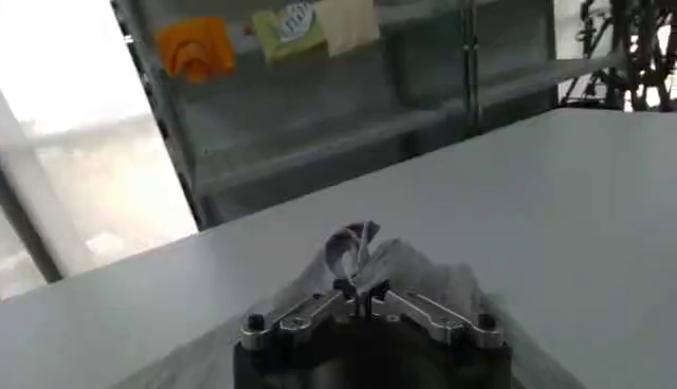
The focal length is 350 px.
Between point column 608, row 274 and point column 601, row 39, the one more in the foreground is point column 608, row 274.
Between point column 641, row 145 and point column 524, row 358, the one more in the foreground is point column 524, row 358.
Between point column 574, row 370 and point column 571, row 202, the one more in the foreground is point column 574, row 370.
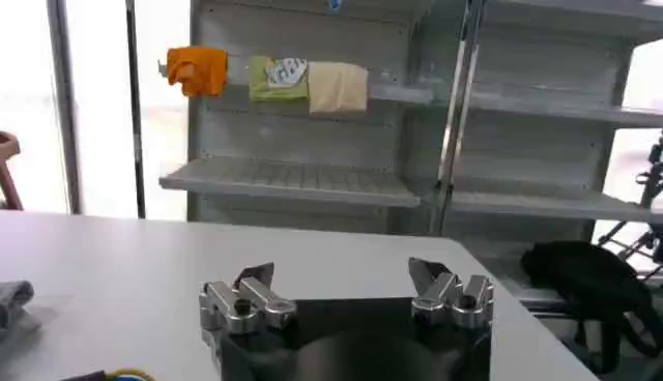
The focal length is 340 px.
Between point column 318, row 71 and point column 182, row 296, the one more in the foreground is point column 182, row 296.
Between point column 587, row 311 and point column 24, row 104, the one more in the foreground is point column 587, row 311.
Between point column 250, row 233 and point column 58, row 129, the one more in the foreground is point column 250, row 233.
